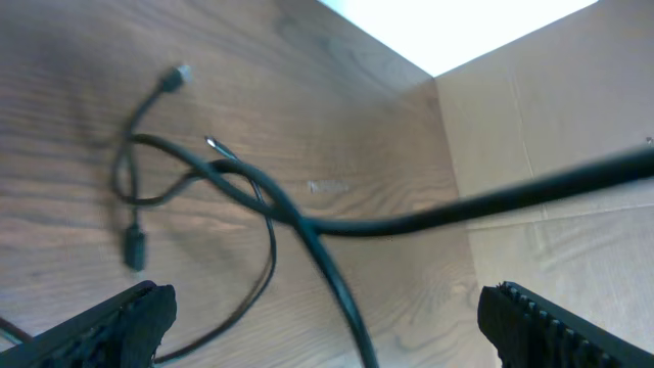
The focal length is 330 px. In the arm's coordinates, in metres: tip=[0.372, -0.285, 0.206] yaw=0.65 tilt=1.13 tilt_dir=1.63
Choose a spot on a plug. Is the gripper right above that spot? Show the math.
Plug: at (135, 236)
Spot straight below the gripper: (84, 309)
Gap right in the image ≈ 0.020 m
Gap up in the image ≈ 0.054 m
Image right, in the arm's axes = (cos(yaw), sin(yaw)) = (cos(0.65), sin(0.65)) = (0.796, 0.605)
Image up, in the arm's axes = (-sin(yaw), cos(yaw)) = (-0.605, 0.796)
Move = gap right × image right + gap up × image up = 0.020 × (0.796, 0.605) + 0.054 × (-0.605, 0.796) = (-0.017, 0.055) m
Target = tip + move = (0.372, -0.285) + (-0.017, 0.055) = (0.355, -0.230) m
Distance to move = √((-0.017)² + 0.055²) = 0.058 m
Lined up (within 0.02 m)? 0.058 ≥ 0.02, so no
